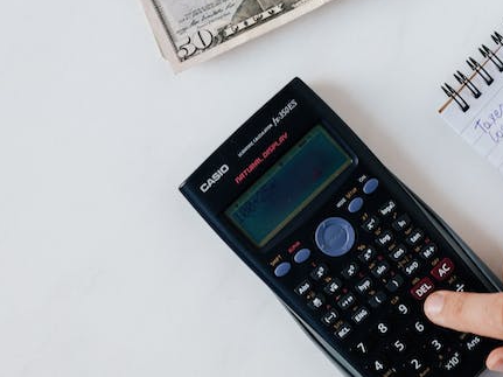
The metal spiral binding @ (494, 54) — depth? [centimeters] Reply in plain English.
The metal spiral binding @ (494, 54) sits 60.9 cm from the camera.
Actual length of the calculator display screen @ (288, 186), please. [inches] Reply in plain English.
The overall length of the calculator display screen @ (288, 186) works out to 2.5 in.
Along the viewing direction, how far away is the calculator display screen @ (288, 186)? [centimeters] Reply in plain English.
The distance from the camera to the calculator display screen @ (288, 186) is 59.6 cm.
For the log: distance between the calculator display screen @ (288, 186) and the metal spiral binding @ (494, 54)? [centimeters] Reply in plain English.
Straight-line distance, the calculator display screen @ (288, 186) to the metal spiral binding @ (494, 54): 12.0 cm.
